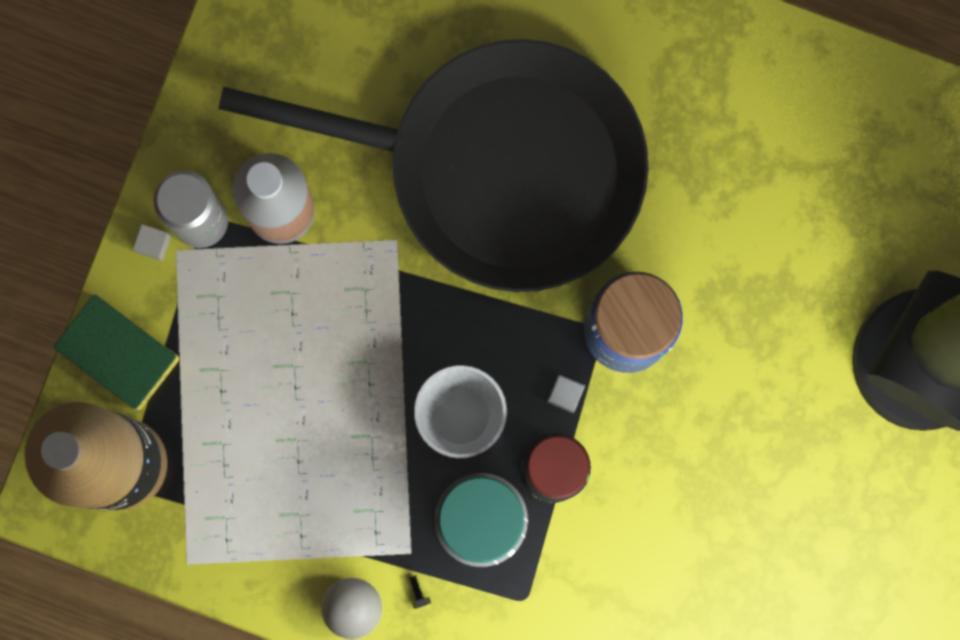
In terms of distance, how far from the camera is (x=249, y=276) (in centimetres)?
209.7

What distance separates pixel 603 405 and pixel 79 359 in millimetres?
494

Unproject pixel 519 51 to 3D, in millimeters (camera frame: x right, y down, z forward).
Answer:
(37, -254, 2086)

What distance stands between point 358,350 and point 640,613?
0.363m

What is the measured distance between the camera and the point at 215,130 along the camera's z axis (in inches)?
83.13

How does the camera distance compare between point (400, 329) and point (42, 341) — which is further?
point (42, 341)

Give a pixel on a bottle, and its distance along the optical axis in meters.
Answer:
[274, 198], 1.950 meters

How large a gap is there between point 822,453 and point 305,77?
1.997ft

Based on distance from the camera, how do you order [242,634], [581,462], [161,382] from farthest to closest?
[242,634], [161,382], [581,462]

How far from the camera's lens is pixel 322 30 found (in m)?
2.122

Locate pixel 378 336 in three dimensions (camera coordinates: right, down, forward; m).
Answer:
(-0.096, 0.016, 2.092)

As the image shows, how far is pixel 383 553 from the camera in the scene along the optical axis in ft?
6.798

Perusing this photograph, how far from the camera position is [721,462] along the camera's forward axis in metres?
2.083

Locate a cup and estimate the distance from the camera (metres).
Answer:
(460, 411), 2.082 metres

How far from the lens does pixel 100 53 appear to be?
9.098 ft

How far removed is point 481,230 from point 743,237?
25.0 cm

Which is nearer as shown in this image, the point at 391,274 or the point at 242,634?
the point at 391,274

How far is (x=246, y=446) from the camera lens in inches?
81.94

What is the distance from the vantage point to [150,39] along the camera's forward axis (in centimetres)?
277.5
